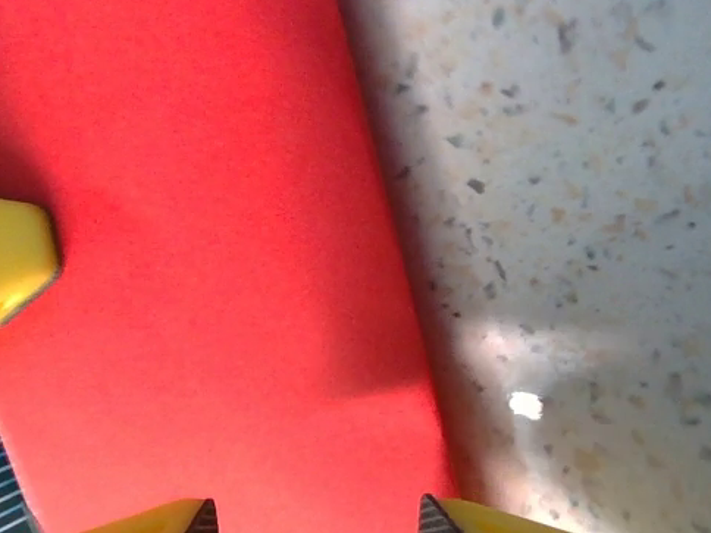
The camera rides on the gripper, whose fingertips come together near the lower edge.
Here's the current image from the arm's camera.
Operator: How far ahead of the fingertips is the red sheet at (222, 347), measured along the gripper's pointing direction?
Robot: 3.1 centimetres
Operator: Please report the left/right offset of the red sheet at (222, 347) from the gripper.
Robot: left by 1.9 centimetres
